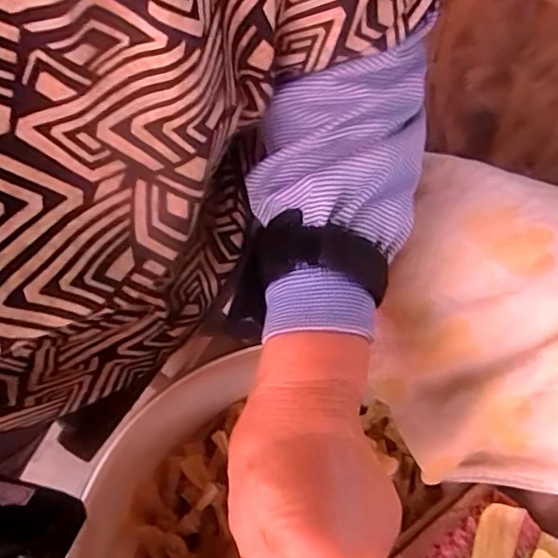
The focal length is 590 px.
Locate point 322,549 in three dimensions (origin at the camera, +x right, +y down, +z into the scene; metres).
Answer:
(0.019, 0.108, 0.229)

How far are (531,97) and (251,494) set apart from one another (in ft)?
1.748

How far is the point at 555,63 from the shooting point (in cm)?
59.9

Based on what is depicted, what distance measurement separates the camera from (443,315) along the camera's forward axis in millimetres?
338

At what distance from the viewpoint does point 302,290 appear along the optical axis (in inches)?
11.00

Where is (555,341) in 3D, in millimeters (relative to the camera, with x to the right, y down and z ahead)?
(142, 33, 288)

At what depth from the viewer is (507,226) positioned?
324 millimetres

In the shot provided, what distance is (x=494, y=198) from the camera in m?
0.338

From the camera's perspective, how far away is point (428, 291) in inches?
13.74

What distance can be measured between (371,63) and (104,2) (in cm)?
13.6

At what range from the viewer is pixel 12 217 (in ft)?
0.781

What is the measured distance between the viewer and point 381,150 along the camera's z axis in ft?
0.984

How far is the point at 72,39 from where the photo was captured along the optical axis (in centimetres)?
20.5

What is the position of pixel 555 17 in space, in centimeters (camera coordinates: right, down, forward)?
(28.9, -26.8, 60.2)
